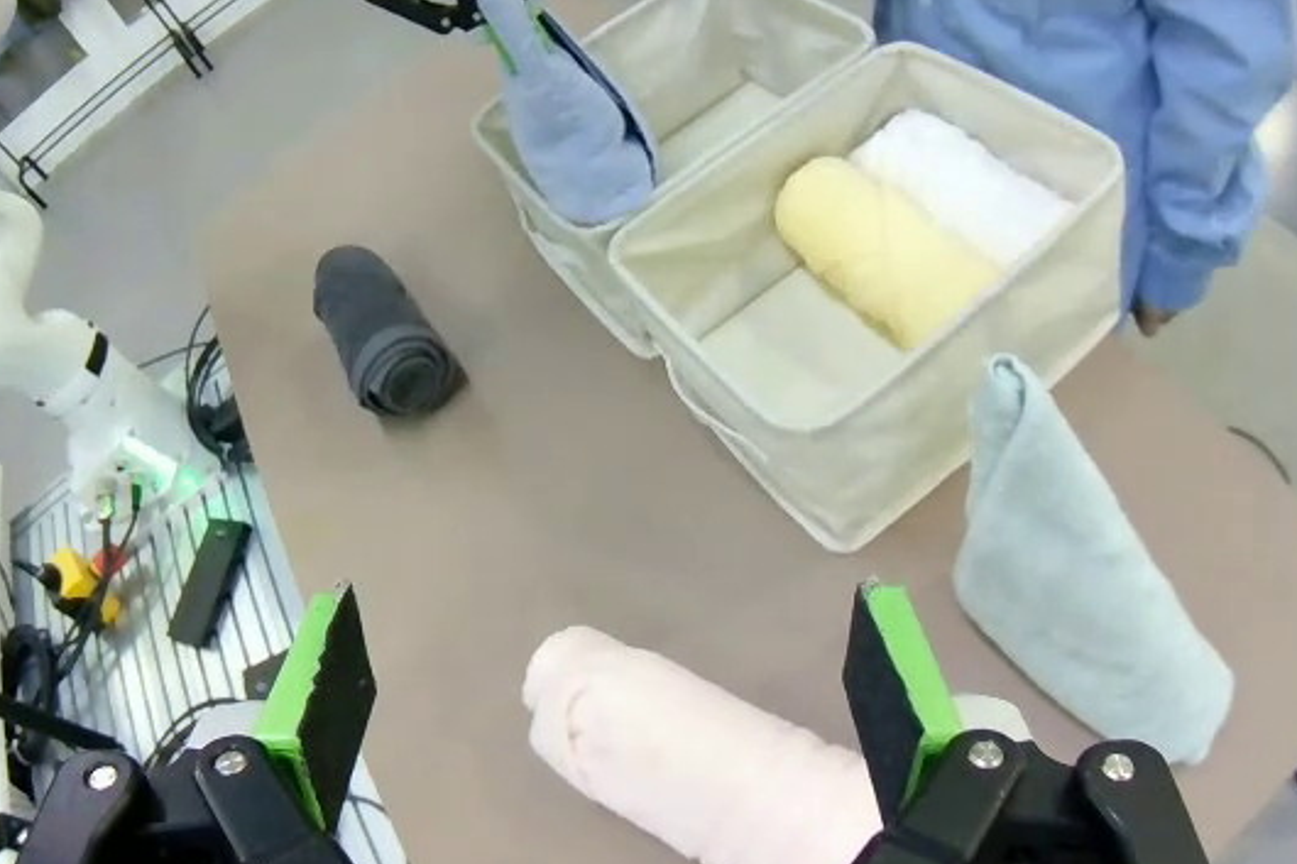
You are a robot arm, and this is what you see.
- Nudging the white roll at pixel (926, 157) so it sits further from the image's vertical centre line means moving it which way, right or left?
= right
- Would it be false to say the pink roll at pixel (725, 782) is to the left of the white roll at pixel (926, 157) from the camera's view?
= no
